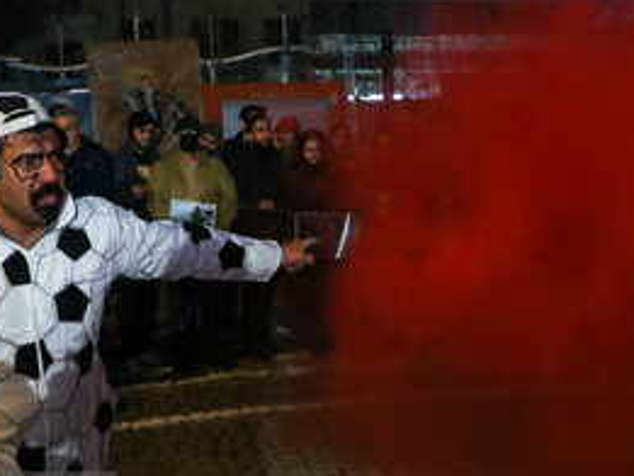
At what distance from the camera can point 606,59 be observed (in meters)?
10.2

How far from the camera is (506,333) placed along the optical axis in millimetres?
10061

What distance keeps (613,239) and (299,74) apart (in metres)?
8.48

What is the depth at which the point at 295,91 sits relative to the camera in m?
15.0

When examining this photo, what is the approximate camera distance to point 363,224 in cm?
993

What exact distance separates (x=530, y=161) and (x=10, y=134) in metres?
7.56

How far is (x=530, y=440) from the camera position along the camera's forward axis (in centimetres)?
687

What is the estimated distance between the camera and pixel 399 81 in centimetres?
1714

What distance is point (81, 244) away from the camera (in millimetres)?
3511

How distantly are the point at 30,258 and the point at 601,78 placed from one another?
305 inches

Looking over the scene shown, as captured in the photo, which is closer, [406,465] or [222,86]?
[406,465]

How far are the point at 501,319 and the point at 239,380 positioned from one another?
289cm

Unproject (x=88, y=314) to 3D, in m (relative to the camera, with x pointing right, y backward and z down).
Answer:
(-0.73, -3.53, 0.24)

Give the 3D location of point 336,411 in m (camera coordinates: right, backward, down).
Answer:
(0.14, -7.77, 1.22)

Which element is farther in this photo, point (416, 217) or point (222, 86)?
point (222, 86)

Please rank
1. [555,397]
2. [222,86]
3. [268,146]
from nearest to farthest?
[555,397]
[268,146]
[222,86]

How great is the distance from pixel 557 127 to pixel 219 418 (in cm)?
458

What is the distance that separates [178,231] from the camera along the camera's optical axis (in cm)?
388

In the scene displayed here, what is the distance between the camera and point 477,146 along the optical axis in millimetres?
10799

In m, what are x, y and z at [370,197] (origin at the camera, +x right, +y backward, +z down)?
(0.51, -10.42, -0.38)

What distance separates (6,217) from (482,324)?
7.45 metres

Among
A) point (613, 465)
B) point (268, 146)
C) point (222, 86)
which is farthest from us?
point (222, 86)
